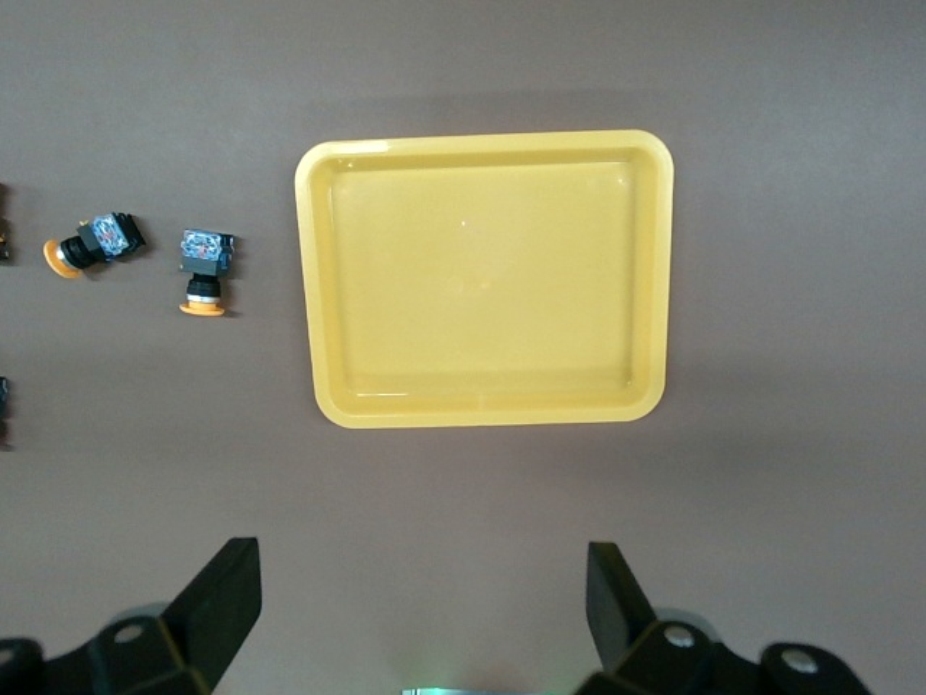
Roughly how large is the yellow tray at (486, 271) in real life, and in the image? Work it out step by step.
Real span ~ 32.9 cm
Opposite edges: (306, 285), (667, 274)
Span in the image = sqrt((667 - 306)**2 + (285 - 274)**2) = 361 px
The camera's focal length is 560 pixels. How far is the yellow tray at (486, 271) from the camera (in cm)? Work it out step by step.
Distance = focal length * real span / span in the image = 560 * 32.9 / 361 = 51.0 cm
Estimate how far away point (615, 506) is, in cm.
58.1
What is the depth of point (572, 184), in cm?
51.2
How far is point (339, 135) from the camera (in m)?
0.511
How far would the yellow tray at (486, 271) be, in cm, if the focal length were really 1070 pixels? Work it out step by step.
Distance = focal length * real span / span in the image = 1070 * 32.9 / 361 = 97.5 cm
